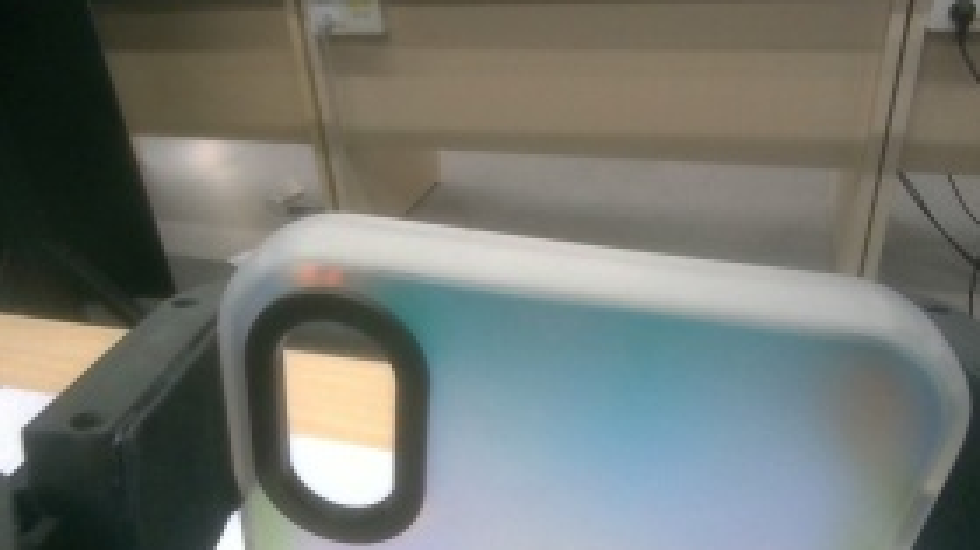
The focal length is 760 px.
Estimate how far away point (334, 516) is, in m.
0.086
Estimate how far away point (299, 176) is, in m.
2.534
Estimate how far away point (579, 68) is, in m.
1.545
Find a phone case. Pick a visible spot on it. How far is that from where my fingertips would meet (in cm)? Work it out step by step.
Where the fingertips would meet: pixel (536, 312), depth ≈ 11.2 cm
Phone case: pixel (680, 432), depth ≈ 7.6 cm
Ahead = object depth - fingertip depth = 7.6 - 11.2 = -3.6 cm
Right of the fingertips ≈ 1.1 cm
Down from the fingertips ≈ 1.0 cm
Straight-line distance = sqrt(ahead^2 + right^2 + down^2) = sqrt((-3.6)^2 + 1.1^2 + 1.0^2) = 3.9 cm
